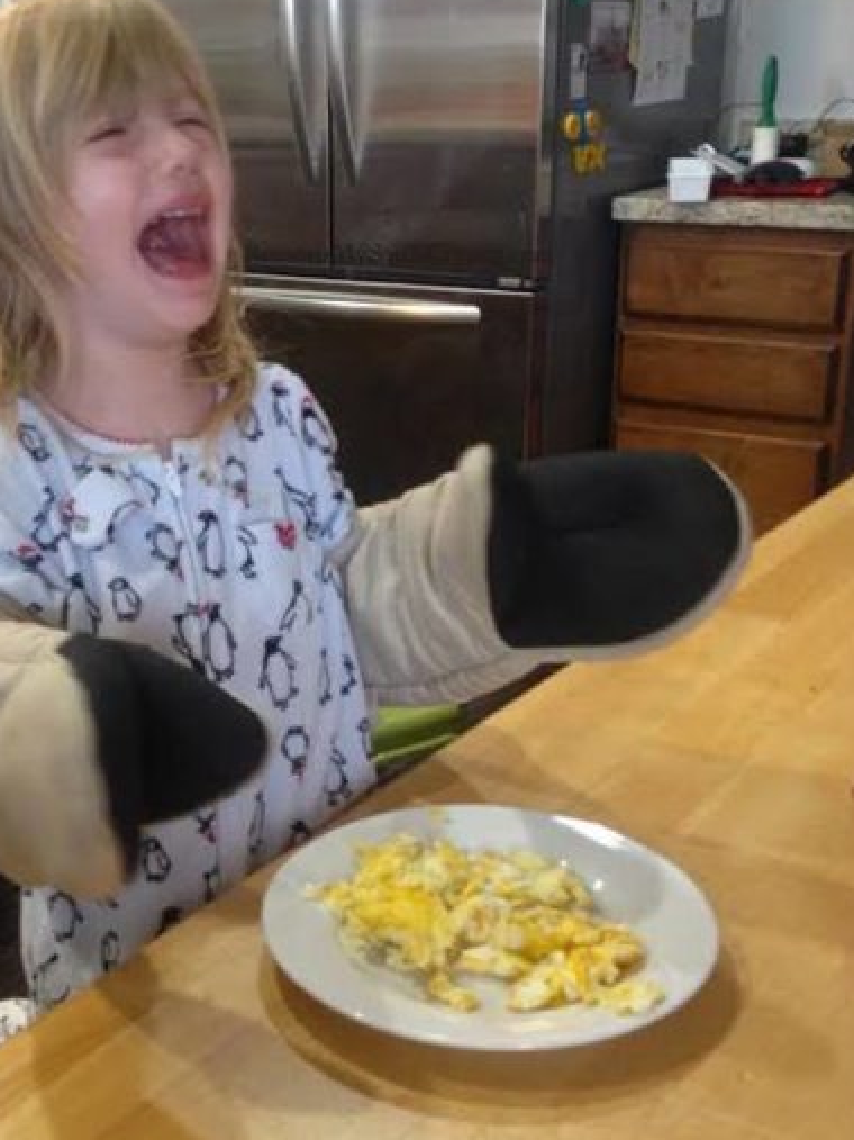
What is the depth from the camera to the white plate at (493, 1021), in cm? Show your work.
Opposite edges: (259, 922), (719, 925)
Real size parallel to the image plane ≈ 22.2 cm
Size in pixels = √((719 - 259)² + (925 - 922)²) = 460 px
Focal length ≈ 1440 px
Distance from the camera = focal length · real size / size in pixels = 1440 · 22.2 / 460 = 69.5 cm
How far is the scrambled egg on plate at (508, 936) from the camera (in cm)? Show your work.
Opposite edges: (314, 899), (644, 952)
Real size parallel to the image plane ≈ 16.3 cm
Size in pixels = √((644 - 314)² + (952 - 899)²) = 334 px
Distance from the camera = focal length · real size / size in pixels = 1440 · 16.3 / 334 = 70.3 cm
